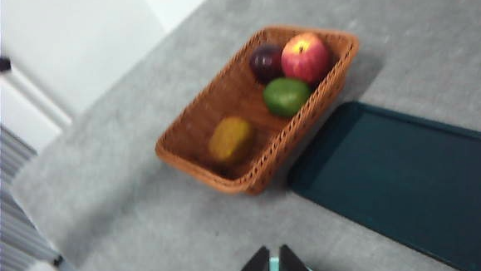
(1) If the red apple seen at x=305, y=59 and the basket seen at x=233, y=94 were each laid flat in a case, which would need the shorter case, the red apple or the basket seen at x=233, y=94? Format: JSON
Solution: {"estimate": "the red apple"}
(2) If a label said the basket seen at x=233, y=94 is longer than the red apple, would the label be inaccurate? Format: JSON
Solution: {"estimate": "no"}
